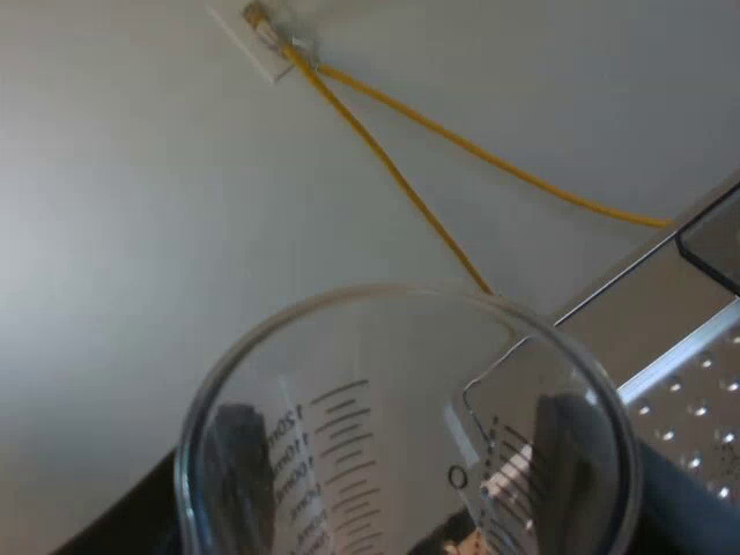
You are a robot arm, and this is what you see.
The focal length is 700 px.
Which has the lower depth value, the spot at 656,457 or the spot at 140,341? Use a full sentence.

Measured from the camera, the closer of the spot at 656,457 and the spot at 140,341 is the spot at 656,457.

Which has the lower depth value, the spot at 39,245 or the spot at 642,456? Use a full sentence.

Measured from the camera, the closer of the spot at 39,245 and the spot at 642,456 is the spot at 642,456.

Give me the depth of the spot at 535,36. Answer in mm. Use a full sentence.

The camera is separated from the spot at 535,36 by 974 millimeters.

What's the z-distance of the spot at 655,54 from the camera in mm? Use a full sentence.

The scene depth at the spot at 655,54 is 1019 millimeters.

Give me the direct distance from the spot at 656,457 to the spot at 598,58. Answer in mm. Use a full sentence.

The straight-line distance between the spot at 656,457 and the spot at 598,58 is 1021 millimeters.

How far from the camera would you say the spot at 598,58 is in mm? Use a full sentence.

The depth of the spot at 598,58 is 1006 millimeters.

